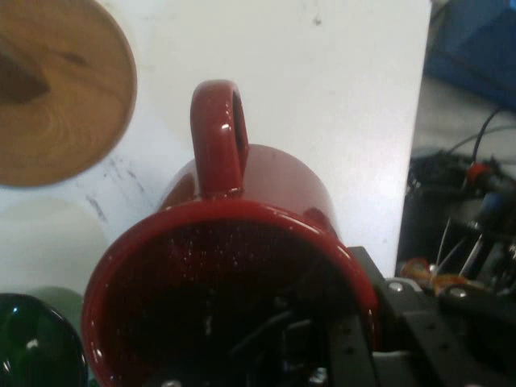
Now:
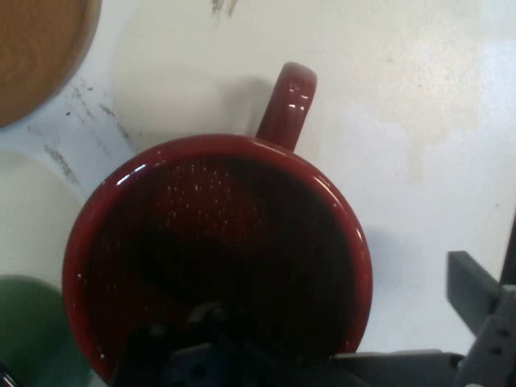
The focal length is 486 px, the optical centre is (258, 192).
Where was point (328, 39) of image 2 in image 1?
[275, 135]
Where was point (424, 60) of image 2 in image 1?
[334, 151]
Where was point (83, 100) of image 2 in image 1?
[116, 167]
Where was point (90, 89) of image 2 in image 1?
[121, 160]
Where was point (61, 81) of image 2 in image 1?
[104, 154]
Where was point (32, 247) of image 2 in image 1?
[68, 266]
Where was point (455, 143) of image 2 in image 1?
[356, 202]
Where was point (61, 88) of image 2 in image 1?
[103, 159]
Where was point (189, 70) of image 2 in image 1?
[187, 150]
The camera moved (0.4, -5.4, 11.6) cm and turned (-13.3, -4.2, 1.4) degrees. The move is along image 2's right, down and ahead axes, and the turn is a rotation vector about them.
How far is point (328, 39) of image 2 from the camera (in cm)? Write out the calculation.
Match in image 1: (275, 135)
Lens distortion: small
With the camera's turn undone = (275, 135) rotated by (13.3, 4.2, -1.4) degrees = (310, 14)
Parallax in y = 14 - 39 = -25 px
Pixels from centre = 14 - 192 = -178 px
Depth = (focal length * move down - pixels from centre * move ahead) / parallax = (486 * (-5.4) - (-178) * 11.6) / (-25) = (-2624.4 - (-2064.8)) / (-25) = -559.6 / (-25) = 22.4 cm
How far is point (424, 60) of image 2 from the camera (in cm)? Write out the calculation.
Match in image 1: (334, 151)
Lens distortion: small
With the camera's turn undone = (334, 151) rotated by (13.3, 4.2, -1.4) degrees = (373, 29)
Parallax in x = 373 - 424 = -51 px
Pixels from centre = 373 - 258 = 115 px
Depth = (focal length * move right - pixels from centre * move ahead) / parallax = (486 * 0.4 - 115 * 11.6) / (-51) = (194.4 - 1334) / (-51) = -1139.6 / (-51) = 22.3 cm
